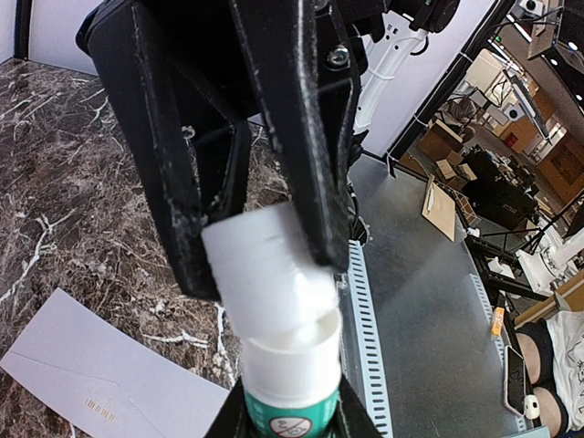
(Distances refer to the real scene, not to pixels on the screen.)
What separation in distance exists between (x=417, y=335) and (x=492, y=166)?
3278 millimetres

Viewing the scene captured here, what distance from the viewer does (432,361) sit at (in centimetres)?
42.1

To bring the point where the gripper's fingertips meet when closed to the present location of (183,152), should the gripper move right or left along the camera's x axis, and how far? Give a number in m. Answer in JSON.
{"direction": "left", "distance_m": 0.025}

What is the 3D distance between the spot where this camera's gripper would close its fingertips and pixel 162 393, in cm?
23.0

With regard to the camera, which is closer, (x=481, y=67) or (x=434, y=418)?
(x=434, y=418)

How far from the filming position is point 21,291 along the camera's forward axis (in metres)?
0.245

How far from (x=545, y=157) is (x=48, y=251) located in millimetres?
5674

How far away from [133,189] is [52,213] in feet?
0.398

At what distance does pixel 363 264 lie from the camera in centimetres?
49.8

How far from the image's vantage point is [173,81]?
0.080m

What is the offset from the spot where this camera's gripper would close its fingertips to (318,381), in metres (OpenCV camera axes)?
(0.005, -0.021, -0.034)

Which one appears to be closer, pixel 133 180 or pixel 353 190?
pixel 133 180

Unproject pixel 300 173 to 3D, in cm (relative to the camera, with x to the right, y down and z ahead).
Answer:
(0.3, -0.8, 5.1)

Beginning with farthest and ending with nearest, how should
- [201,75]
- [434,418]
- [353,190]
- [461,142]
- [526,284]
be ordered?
[461,142], [526,284], [353,190], [434,418], [201,75]

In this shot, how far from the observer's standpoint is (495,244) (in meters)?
2.661

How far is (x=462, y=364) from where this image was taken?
0.442 meters

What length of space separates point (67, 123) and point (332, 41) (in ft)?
1.712

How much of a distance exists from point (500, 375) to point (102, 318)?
0.671 meters

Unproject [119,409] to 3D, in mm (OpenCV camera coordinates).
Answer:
(-152, 174, 225)

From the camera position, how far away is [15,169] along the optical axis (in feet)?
1.065

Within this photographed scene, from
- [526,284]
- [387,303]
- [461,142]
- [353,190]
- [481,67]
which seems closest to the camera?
[387,303]

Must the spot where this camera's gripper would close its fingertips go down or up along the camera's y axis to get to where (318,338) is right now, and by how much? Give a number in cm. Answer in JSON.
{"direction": "up", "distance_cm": 3.2}

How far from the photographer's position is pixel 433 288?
540 mm

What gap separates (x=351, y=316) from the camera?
417 millimetres

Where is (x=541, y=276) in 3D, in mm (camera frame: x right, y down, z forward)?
(769, 166, 707)

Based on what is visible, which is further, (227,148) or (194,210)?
(227,148)

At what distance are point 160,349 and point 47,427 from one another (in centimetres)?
14.5
